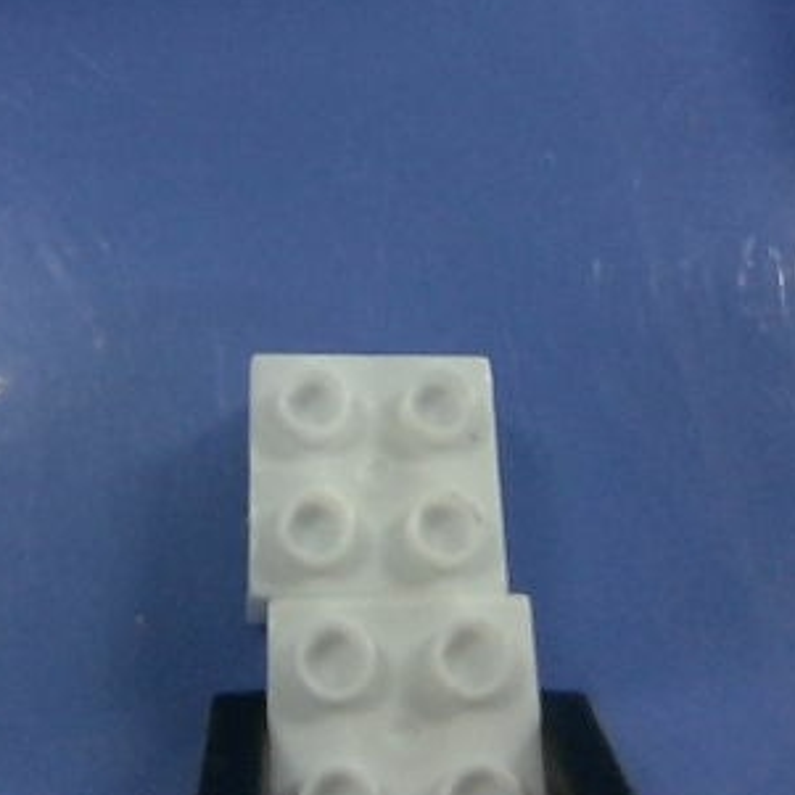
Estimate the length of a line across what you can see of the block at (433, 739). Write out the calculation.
True span ~ 3.1 cm
Edge pixels: (271, 742), (537, 738)
Apparent span = sqrt((537 - 271)**2 + (742 - 738)**2) = 266 px
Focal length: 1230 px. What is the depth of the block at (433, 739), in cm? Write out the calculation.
Distance = focal length * true span / apparent span = 1230 * 3.1 / 266 = 14.3 cm
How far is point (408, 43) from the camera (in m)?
0.21
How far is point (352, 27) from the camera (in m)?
0.21
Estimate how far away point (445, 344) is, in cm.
18.7
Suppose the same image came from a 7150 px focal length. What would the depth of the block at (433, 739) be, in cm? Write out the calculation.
Distance = focal length * true span / apparent span = 7150 * 3.1 / 266 = 83.3 cm
